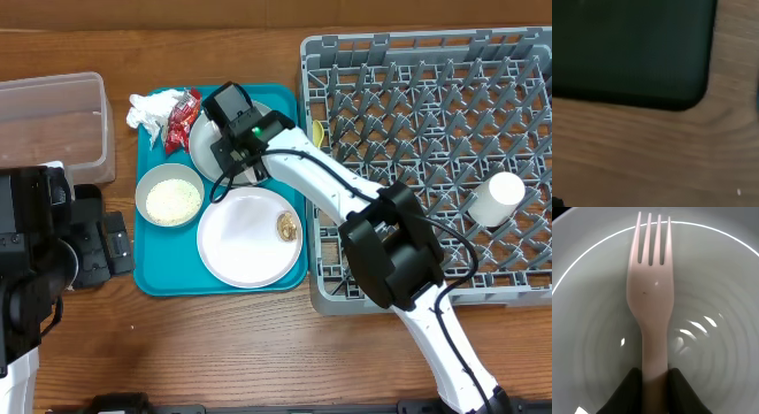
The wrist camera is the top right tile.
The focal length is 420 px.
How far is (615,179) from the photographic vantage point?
40.7 centimetres

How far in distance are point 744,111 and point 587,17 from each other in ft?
0.56

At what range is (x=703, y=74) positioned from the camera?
383 millimetres

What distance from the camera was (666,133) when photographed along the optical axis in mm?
394

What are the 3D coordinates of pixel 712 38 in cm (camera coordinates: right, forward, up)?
(5.1, 37.9, 5.9)

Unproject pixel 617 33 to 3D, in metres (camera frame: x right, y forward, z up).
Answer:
(-0.033, 0.403, 0.065)

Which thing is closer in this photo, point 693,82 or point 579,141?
point 693,82

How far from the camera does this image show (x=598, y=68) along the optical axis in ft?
1.34

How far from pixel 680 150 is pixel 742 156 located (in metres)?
0.06

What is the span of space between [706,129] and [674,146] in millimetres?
33

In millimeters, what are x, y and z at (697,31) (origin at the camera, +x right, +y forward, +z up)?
(38, 384, 66)

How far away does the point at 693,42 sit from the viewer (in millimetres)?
385

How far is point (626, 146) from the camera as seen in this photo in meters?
0.40

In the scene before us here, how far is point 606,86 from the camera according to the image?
1.333ft

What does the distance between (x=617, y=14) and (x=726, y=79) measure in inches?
4.63

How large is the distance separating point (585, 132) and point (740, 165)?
14.5cm

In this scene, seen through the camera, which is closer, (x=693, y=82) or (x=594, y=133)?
(x=693, y=82)

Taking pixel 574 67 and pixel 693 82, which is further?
pixel 574 67

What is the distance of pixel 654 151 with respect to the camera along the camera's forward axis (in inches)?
15.63

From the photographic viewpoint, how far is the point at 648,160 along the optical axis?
0.40 m

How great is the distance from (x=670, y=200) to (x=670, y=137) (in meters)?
0.06
